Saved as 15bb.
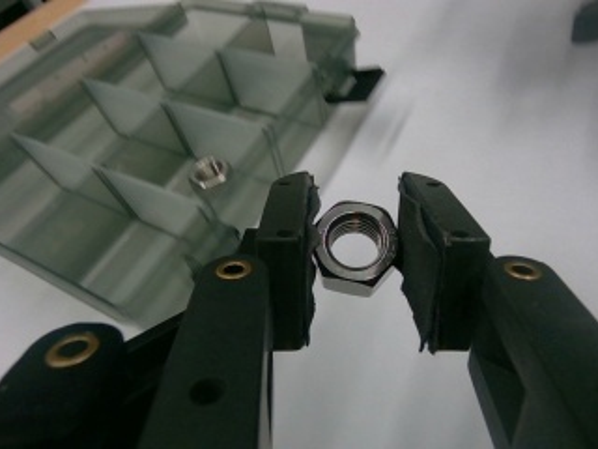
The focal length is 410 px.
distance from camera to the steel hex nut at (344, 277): 9.1 centimetres
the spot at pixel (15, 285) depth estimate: 21.3 centimetres
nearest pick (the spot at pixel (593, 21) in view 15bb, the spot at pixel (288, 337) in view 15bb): The spot at pixel (288, 337) in view 15bb
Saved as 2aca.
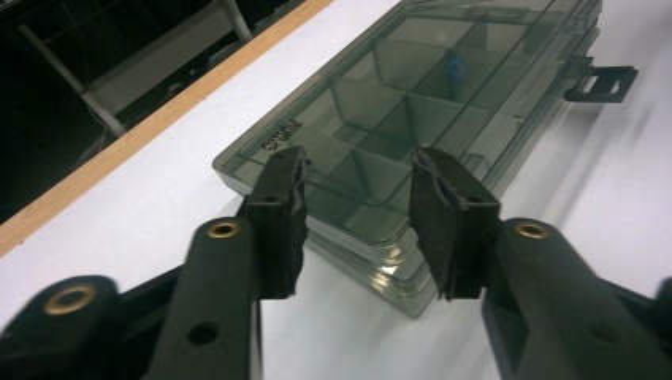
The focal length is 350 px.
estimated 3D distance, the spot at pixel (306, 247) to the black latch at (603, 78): 18.6 centimetres
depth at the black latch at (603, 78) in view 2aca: 18.2 centimetres
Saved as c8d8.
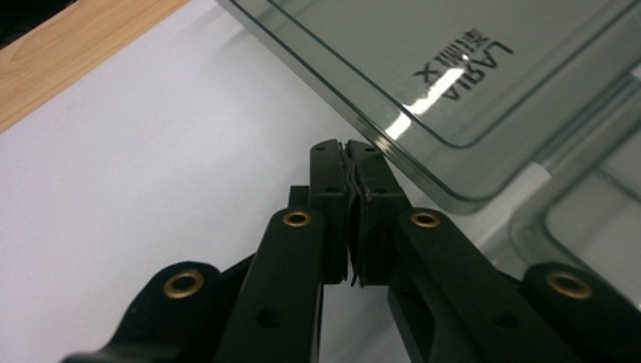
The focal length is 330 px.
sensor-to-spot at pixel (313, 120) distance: 12.6 centimetres
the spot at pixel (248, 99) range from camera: 13.5 centimetres
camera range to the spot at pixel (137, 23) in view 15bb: 36.1 centimetres
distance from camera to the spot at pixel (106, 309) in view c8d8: 10.9 centimetres
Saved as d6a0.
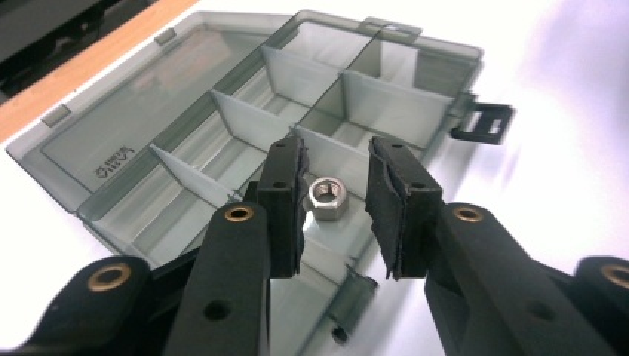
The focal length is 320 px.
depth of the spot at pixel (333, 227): 17.7 centimetres
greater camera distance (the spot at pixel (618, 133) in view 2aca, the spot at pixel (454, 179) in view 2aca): The spot at pixel (618, 133) in view 2aca
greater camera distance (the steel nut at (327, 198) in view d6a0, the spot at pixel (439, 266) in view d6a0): The steel nut at (327, 198) in view d6a0
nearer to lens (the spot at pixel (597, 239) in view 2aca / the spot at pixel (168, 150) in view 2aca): The spot at pixel (597, 239) in view 2aca
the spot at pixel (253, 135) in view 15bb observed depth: 19.4 centimetres
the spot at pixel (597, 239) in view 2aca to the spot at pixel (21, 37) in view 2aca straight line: 166.5 centimetres
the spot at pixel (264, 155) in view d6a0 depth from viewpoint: 21.3 centimetres
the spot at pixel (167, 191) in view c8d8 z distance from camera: 12.4 centimetres
